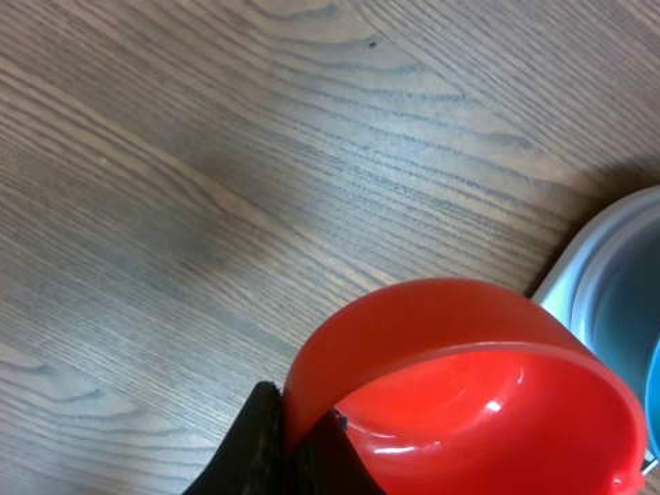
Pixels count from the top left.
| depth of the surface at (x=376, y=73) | 26.4 centimeters. |
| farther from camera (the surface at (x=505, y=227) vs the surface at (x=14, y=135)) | The surface at (x=505, y=227). |
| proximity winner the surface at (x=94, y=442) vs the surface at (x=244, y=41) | The surface at (x=244, y=41). |
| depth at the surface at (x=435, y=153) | 28.0 centimeters. |
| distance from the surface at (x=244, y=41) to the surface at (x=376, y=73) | 7.8 centimeters. |
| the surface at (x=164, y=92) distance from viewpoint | 24.9 centimeters. |
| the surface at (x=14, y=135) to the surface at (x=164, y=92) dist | 9.0 centimeters. |
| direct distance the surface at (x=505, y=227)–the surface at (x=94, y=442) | 31.2 centimeters. |
